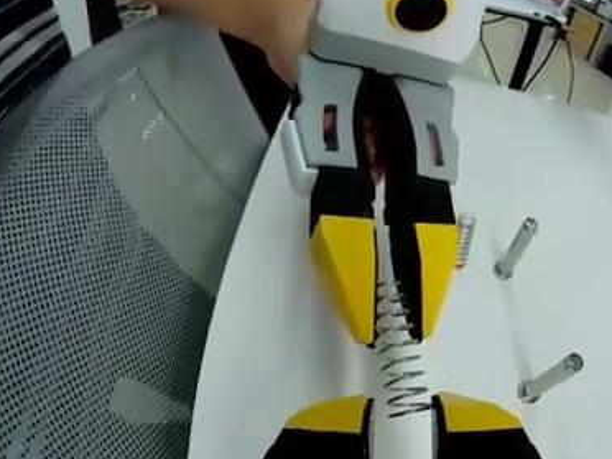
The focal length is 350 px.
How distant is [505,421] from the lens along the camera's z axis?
69 mm

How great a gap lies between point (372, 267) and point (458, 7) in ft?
0.371

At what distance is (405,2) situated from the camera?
0.115 m

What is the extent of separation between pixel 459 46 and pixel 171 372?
0.869 feet

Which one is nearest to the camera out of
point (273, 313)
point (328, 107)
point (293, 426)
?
point (293, 426)

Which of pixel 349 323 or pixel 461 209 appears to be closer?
pixel 349 323

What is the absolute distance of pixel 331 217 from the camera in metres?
0.128

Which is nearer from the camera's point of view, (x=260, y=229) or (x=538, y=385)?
(x=538, y=385)

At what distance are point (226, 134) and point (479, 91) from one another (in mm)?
396

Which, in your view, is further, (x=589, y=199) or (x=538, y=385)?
(x=589, y=199)

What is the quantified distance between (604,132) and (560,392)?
0.503m

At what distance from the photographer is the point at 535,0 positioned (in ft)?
1.418

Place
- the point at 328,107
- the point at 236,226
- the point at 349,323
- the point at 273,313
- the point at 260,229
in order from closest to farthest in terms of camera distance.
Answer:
the point at 349,323
the point at 328,107
the point at 273,313
the point at 260,229
the point at 236,226

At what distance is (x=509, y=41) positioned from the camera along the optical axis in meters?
2.794

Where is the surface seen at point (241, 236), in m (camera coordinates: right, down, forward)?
(-0.053, 0.005, 0.280)

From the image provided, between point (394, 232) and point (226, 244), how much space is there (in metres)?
0.197

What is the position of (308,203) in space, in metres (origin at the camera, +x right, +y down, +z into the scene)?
(0.002, -0.023, 0.302)

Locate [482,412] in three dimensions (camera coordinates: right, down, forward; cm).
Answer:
(4.7, 5.1, 7.8)

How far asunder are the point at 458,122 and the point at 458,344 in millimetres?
304

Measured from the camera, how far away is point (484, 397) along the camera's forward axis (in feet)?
0.581

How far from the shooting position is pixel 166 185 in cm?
26.3

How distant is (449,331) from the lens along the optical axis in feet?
0.695

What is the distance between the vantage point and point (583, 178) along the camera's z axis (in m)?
0.325
